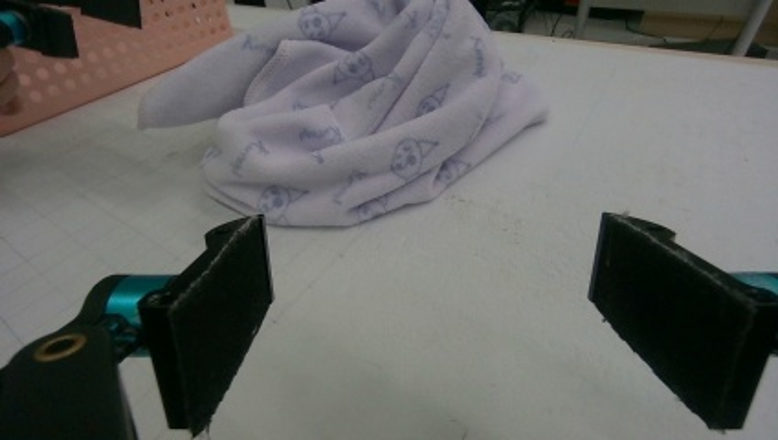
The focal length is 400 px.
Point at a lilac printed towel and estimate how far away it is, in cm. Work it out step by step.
Pixel: (366, 98)
Edges: (204, 170), (494, 51)
Apparent size = sqrt((494 - 204)**2 + (170 - 51)**2) = 313 px
Physical size ~ 19.9 cm
Depth = focal length * physical size / apparent size = 400 * 19.9 / 313 = 25.4 cm
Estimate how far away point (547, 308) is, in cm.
17.4
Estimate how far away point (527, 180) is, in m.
0.243
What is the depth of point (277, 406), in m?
0.151
